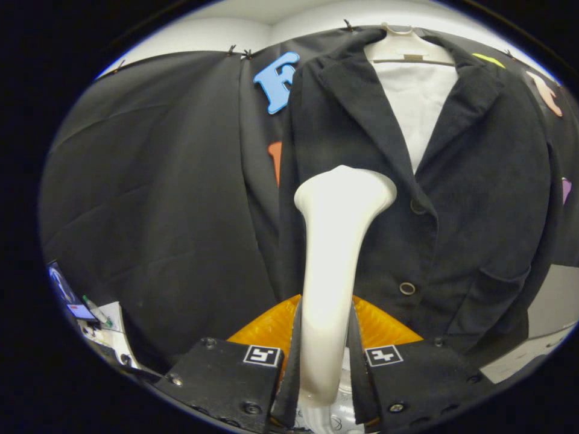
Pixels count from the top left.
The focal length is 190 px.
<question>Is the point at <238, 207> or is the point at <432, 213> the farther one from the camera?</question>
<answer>point at <238, 207></answer>
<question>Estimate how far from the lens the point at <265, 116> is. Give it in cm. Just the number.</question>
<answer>79.3</answer>
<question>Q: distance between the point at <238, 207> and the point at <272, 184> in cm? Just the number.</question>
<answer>21.3</answer>
